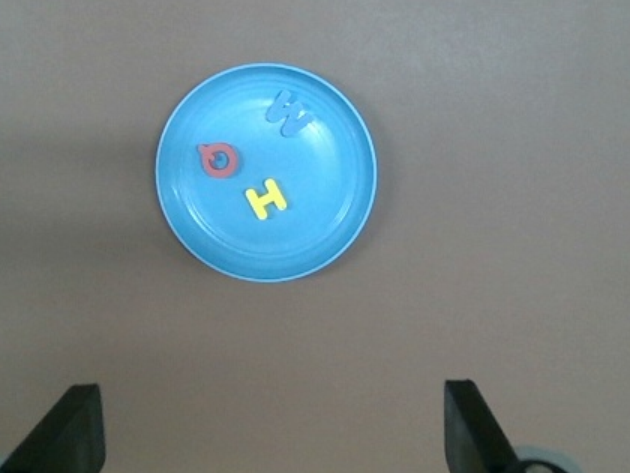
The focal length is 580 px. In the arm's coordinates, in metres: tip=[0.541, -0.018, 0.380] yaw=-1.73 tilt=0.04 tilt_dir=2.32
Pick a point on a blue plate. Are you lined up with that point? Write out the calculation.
Blue plate: at (266, 152)
Where the gripper would land: (308, 181)
Offset right in the picture ≈ -0.039 m
Offset up in the picture ≈ 0.027 m
Picture right, in the arm's axes = (cos(yaw), sin(yaw)) = (cos(-1.73), sin(-1.73)) = (-0.159, -0.987)
Picture up, in the arm's axes = (-sin(yaw), cos(yaw)) = (0.987, -0.159)
Move = offset right × picture right + offset up × picture up = -0.039 × (-0.159, -0.987) + 0.027 × (0.987, -0.159) = (0.033, 0.034) m
New position = tip + move = (0.541, -0.018) + (0.033, 0.034) = (0.574, 0.016) m
Length of the move = √(0.033² + 0.034²) = 0.047 m
Lined up (within 0.02 m)? 0.047 ≥ 0.02, so no
